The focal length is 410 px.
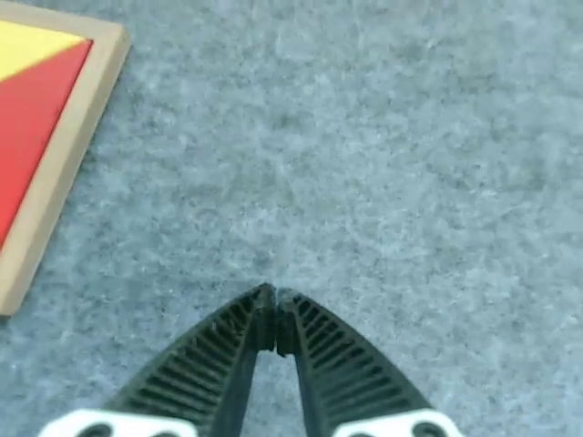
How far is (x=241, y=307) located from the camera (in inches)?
4.46

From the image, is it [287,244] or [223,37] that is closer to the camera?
[287,244]

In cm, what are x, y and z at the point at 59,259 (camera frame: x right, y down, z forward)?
(-8.9, 1.5, 15.2)

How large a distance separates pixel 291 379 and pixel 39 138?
0.129m

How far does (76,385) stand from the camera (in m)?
0.140

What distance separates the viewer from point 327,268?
0.491ft

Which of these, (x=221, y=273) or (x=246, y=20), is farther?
(x=246, y=20)

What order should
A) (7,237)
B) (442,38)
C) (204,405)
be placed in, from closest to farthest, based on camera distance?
(204,405) < (7,237) < (442,38)

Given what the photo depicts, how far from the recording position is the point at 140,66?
175 mm

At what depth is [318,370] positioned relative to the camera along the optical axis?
0.298ft

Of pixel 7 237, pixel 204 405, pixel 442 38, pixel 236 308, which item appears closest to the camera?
pixel 204 405

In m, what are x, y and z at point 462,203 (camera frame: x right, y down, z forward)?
(0.061, -0.006, 0.156)

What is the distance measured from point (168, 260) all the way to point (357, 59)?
11.2cm

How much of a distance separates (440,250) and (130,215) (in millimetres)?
117

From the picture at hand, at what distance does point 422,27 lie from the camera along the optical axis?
0.177 metres

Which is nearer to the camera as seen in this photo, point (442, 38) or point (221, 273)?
point (221, 273)

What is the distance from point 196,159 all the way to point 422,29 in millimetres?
110

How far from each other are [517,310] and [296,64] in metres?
0.128

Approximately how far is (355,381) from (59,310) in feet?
0.376

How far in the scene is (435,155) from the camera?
0.161 metres

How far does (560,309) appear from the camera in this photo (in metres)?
0.144

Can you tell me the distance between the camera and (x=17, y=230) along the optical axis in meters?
0.147

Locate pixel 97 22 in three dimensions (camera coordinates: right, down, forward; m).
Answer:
(-0.085, -0.082, 0.171)
